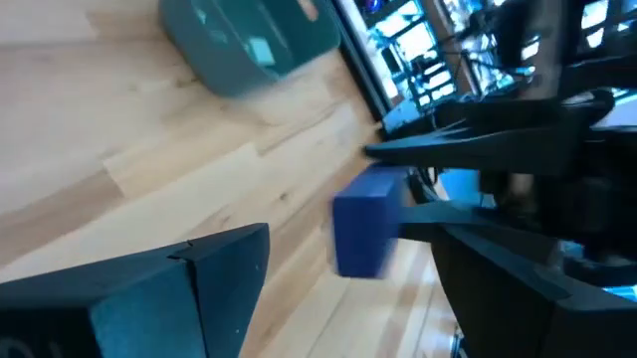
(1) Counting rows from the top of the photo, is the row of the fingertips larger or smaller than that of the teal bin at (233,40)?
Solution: The row number is larger for the fingertips.
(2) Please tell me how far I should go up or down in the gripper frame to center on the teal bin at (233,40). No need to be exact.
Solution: It's 3 inches up in the gripper's frame.
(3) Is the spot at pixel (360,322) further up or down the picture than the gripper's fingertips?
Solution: In the picture, the spot at pixel (360,322) appears further down.
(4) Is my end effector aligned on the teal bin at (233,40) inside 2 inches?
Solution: No.
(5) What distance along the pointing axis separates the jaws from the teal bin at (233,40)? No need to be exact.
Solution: Around 8 inches to go.
